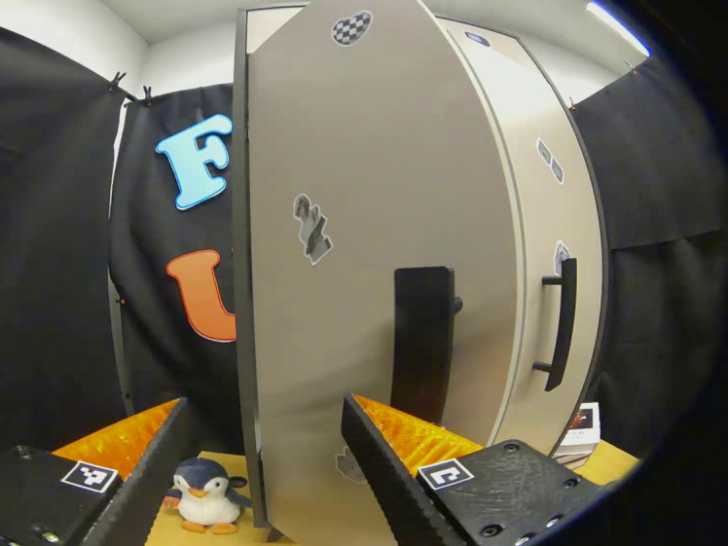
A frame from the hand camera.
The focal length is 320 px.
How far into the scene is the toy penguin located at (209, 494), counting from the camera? 0.382 metres
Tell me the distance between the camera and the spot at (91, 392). 0.561 metres
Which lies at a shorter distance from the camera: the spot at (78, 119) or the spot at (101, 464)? The spot at (101, 464)
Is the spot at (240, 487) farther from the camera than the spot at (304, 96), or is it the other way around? The spot at (240, 487)
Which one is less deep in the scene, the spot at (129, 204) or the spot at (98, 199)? The spot at (98, 199)
